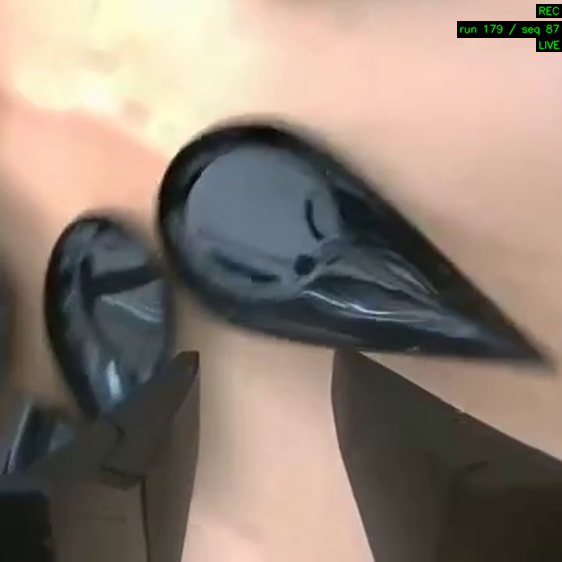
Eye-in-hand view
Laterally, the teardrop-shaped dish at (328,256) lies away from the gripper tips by 1.4 centimetres to the right.
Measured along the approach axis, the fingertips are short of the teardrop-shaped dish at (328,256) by 1.6 centimetres.
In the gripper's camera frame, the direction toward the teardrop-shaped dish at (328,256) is up.
